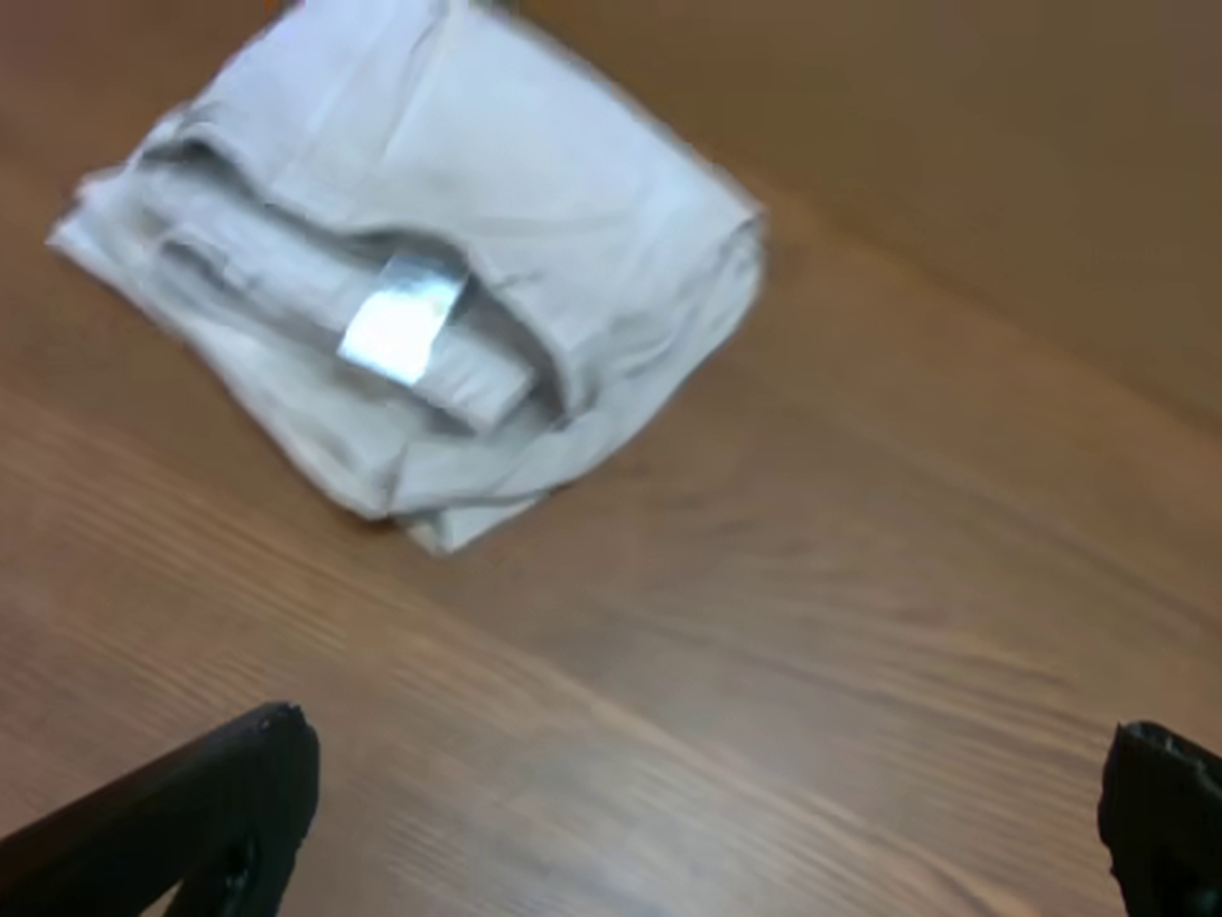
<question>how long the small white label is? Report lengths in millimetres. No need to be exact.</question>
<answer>66</answer>
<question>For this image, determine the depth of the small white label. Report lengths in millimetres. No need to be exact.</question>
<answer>385</answer>
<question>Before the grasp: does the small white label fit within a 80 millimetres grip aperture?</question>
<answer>yes</answer>
